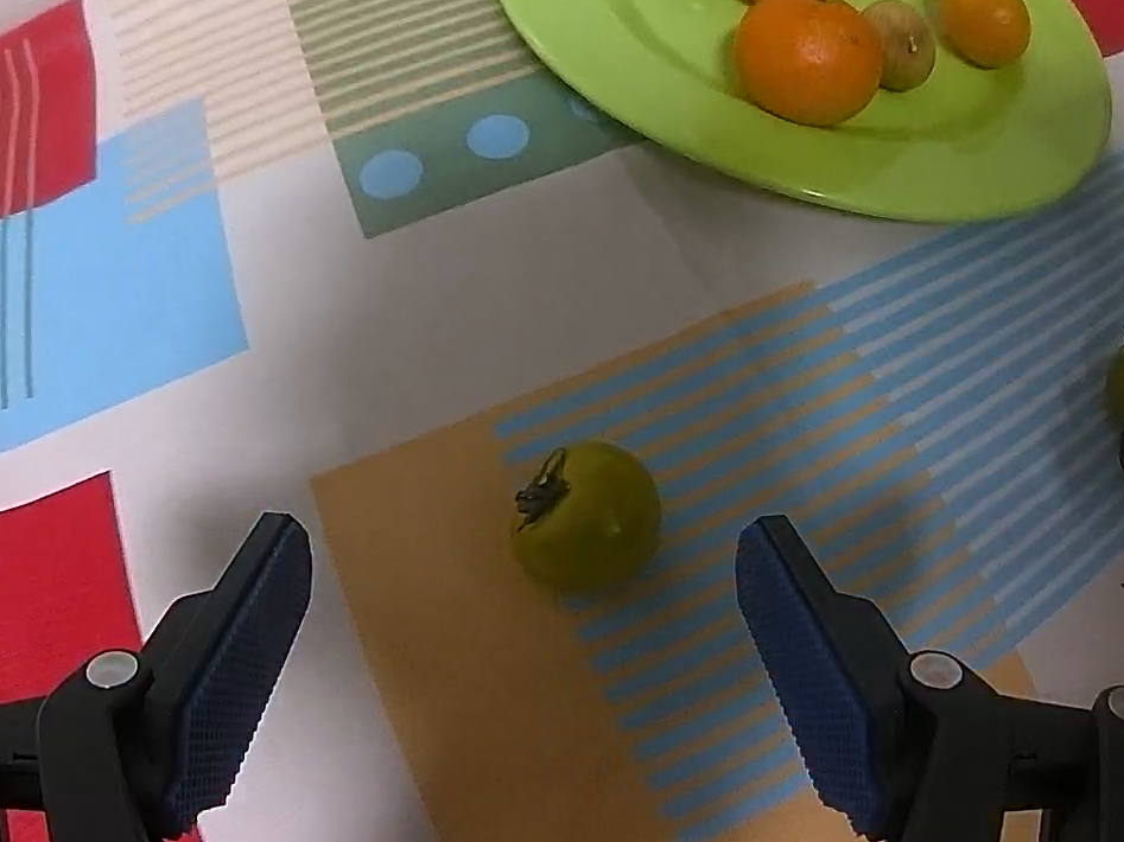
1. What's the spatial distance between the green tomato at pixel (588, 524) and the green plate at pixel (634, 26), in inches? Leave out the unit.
5.8
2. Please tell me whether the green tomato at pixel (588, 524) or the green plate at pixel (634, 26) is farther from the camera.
green plate
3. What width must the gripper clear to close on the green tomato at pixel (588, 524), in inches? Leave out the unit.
1.0
